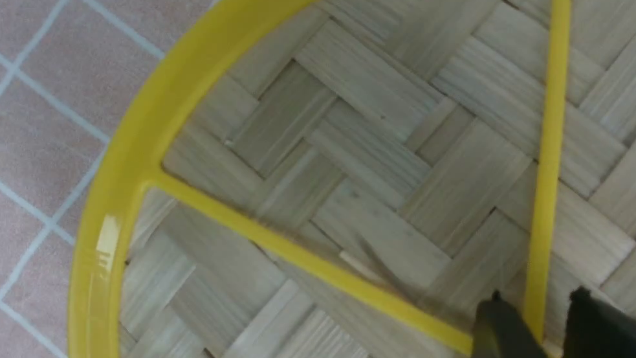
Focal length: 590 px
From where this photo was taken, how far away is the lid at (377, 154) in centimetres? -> 17.5
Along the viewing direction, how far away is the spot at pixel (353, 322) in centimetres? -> 17.0
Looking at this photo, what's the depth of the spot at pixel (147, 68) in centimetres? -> 20.9
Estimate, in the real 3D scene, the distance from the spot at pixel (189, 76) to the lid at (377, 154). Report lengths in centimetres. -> 6.4
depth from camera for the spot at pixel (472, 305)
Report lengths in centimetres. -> 16.3
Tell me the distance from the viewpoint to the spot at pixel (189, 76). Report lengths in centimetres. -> 18.6
